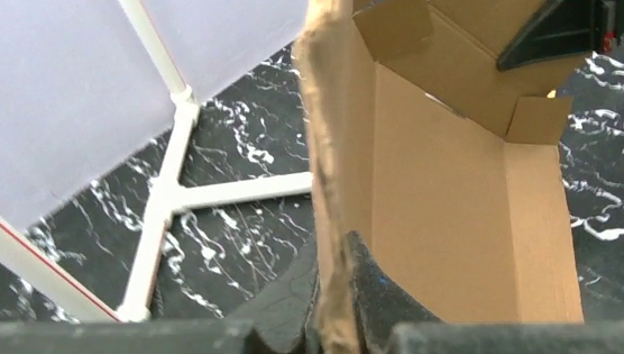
Prompt: Depth to the surface at (x=486, y=161), please. I need it in cm.
Response: Its depth is about 47.5 cm.

Prompt: Which is nearer to the camera, would you say: the surface at (x=459, y=280) or the surface at (x=621, y=60)?
Response: Closer: the surface at (x=459, y=280)

Prompt: Is the distance from the camera to the surface at (x=65, y=217) smaller than the distance from the camera to the surface at (x=579, y=303)?
Response: no

Prompt: From the camera, how far is the surface at (x=262, y=21)? I need it in cm.
Response: Looks like 82.2 cm.

Prompt: What is the distance between the camera and the surface at (x=212, y=110)? I need it in cm.
Response: Its depth is about 78.8 cm.

Prompt: how far the surface at (x=579, y=303) from the surface at (x=212, y=110)
I need it in cm.
Response: About 58.6 cm, straight-line.

